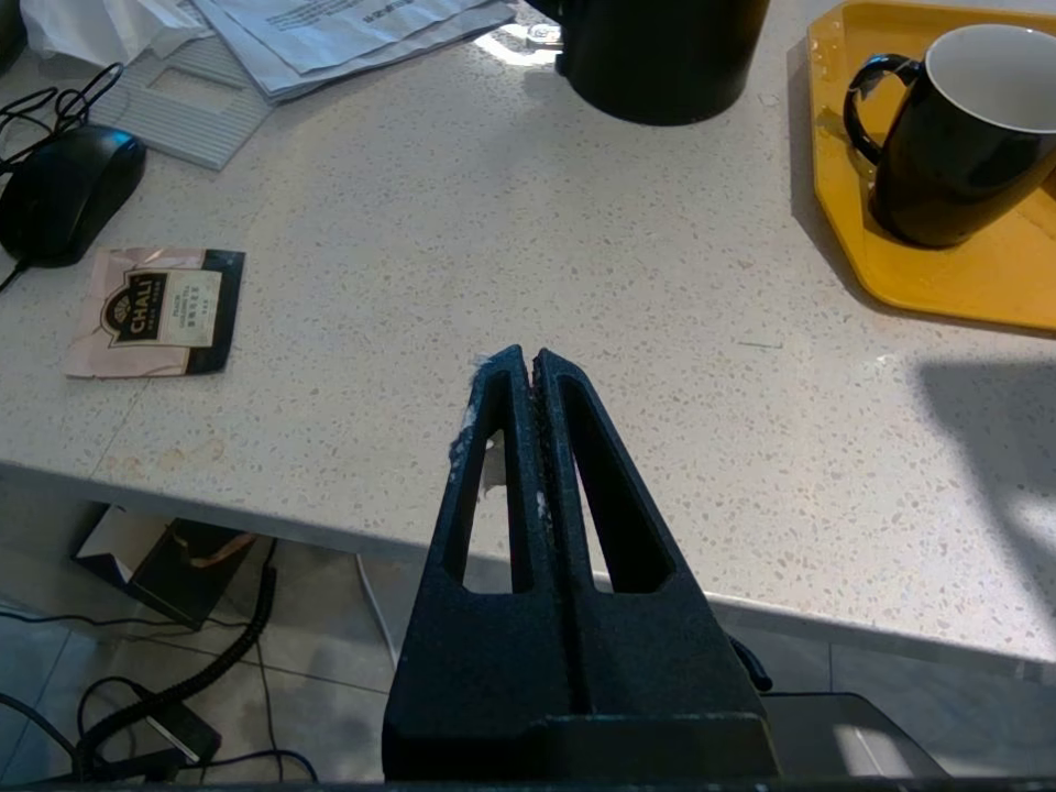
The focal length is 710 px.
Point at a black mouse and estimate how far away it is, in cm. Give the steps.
Pixel: (73, 183)
Opposite edges: (13, 256), (112, 128)
Span in the image = sqrt((112 - 13)^2 + (256 - 128)^2) = 162 px
Real span ≈ 11.1 cm
Depth = focal length * real span / span in the image = 710 * 11.1 / 162 = 48.6 cm
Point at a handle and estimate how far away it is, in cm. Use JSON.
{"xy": [884, 64], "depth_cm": 40.4}
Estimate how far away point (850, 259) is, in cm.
41.6
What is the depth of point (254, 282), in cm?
43.9
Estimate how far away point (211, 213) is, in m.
0.47
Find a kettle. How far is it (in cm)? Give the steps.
Pixel: (655, 56)
Opposite edges: (556, 62), (749, 62)
Span in the image = 749 - 556 = 193 px
Real span ≈ 13.7 cm
Depth = focal length * real span / span in the image = 710 * 13.7 / 193 = 50.4 cm
